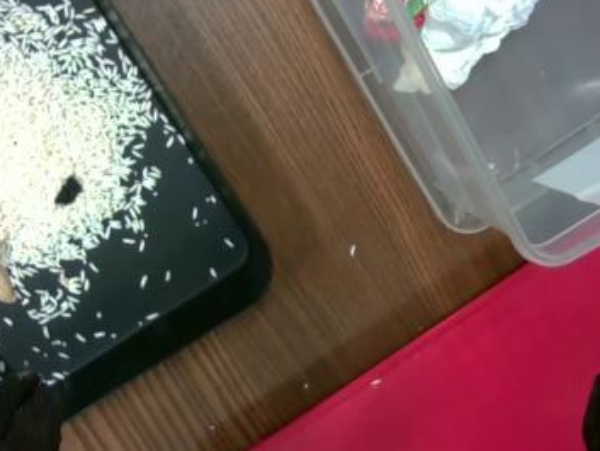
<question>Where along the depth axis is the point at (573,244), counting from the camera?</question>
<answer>~23.6 cm.</answer>
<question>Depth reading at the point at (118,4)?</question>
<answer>~28.7 cm.</answer>
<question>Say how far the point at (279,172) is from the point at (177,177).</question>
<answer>~5.7 cm.</answer>
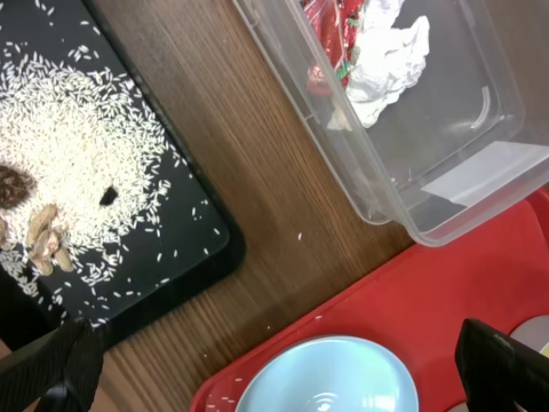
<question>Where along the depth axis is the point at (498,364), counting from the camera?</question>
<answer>~7.7 cm.</answer>
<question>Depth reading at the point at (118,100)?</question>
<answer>~29.0 cm.</answer>
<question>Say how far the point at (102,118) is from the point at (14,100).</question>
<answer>~6.3 cm.</answer>
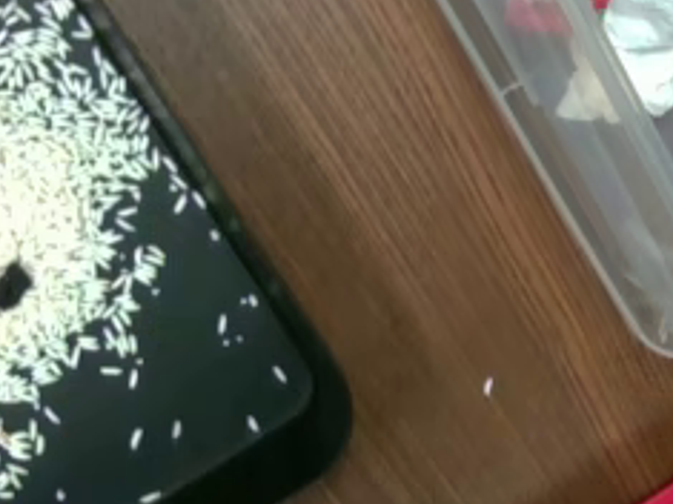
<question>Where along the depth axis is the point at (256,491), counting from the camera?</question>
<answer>~32.0 cm.</answer>
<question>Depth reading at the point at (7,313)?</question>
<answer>~30.8 cm.</answer>
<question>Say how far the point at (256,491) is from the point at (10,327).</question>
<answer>~9.6 cm.</answer>
